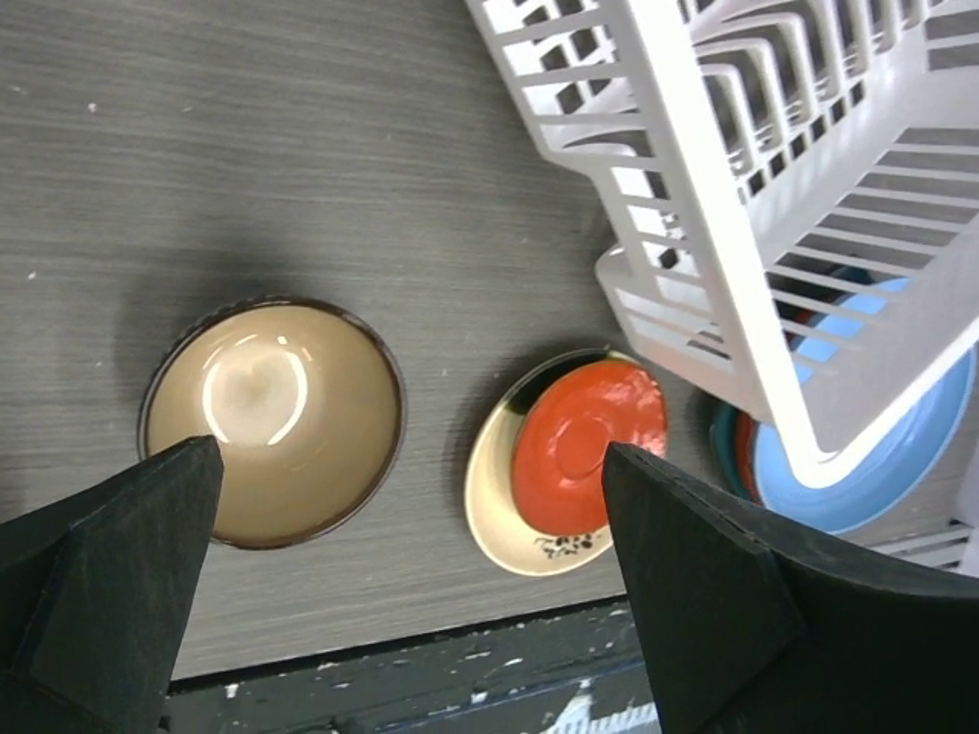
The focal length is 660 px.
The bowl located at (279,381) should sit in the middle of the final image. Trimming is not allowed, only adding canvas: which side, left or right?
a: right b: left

b

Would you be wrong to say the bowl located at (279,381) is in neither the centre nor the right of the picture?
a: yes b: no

b

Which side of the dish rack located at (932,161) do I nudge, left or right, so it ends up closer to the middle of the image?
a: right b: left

a

